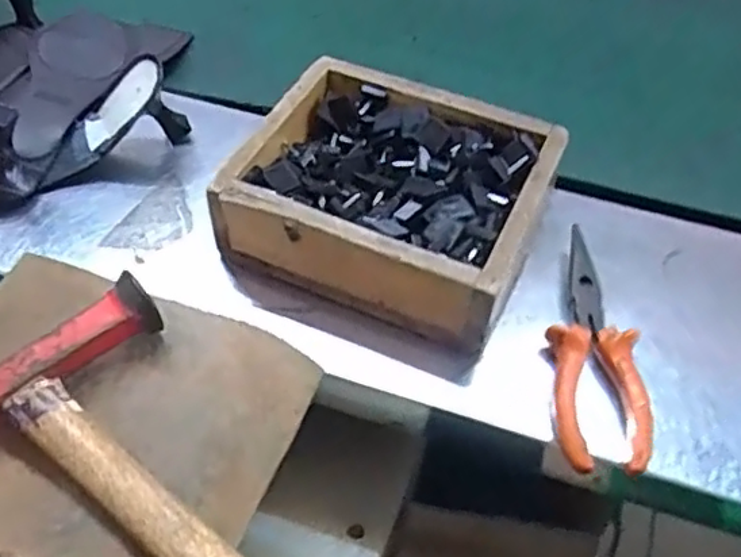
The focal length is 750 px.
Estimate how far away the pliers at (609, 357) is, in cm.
44.3
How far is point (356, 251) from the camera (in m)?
0.45
